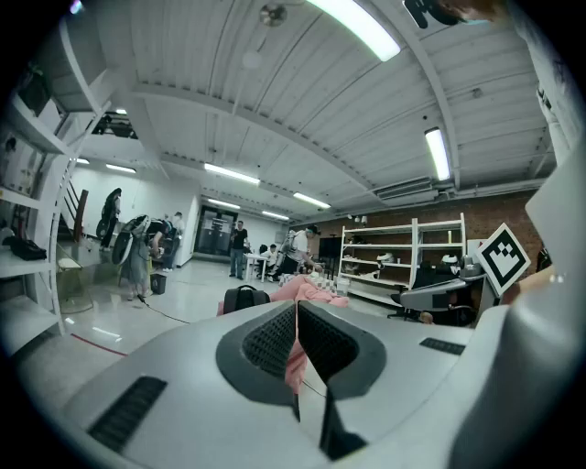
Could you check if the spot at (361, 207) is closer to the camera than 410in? yes
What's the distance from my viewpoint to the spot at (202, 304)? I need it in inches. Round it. 73in
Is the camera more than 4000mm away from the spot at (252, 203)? yes
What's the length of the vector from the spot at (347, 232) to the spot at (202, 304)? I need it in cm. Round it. 397cm
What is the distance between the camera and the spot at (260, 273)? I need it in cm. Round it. 481cm
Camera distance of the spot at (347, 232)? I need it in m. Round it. 4.06m
